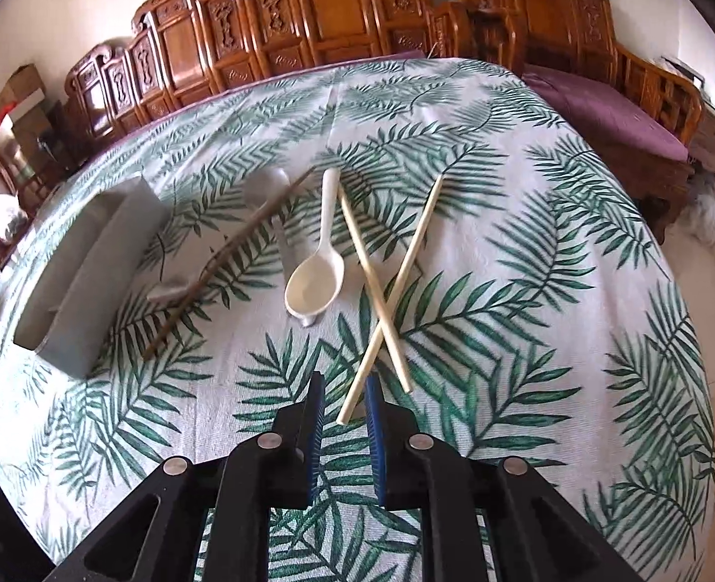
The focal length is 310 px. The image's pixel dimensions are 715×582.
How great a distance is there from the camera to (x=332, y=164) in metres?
0.264

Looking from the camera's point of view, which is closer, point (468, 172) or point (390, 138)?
point (468, 172)

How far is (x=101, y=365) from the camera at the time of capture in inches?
6.98

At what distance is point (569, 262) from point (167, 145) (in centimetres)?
58.7

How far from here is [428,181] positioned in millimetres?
230

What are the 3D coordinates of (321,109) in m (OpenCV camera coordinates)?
(-0.045, -0.241, 0.355)

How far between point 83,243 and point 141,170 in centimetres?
20.6

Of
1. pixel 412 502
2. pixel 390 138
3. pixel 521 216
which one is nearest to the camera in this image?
pixel 412 502

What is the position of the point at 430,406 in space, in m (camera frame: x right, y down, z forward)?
(0.035, 0.054, 0.134)

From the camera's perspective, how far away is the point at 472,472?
0.063 m

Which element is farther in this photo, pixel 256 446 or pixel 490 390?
pixel 490 390

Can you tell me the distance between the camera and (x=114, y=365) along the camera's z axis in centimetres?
17.5

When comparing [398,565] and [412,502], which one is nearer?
[412,502]

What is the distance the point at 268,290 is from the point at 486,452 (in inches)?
6.10

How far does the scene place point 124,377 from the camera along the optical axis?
0.551 ft

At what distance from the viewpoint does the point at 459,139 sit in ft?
0.867

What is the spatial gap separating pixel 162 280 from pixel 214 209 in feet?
0.274

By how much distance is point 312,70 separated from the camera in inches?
35.84

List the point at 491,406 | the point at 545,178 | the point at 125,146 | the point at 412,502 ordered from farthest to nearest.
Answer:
the point at 125,146 → the point at 545,178 → the point at 491,406 → the point at 412,502

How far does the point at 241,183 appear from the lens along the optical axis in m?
0.274

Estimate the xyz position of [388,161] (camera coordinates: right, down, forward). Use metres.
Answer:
(0.028, -0.114, 0.253)

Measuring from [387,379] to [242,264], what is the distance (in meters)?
0.132

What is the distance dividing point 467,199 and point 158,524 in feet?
0.793
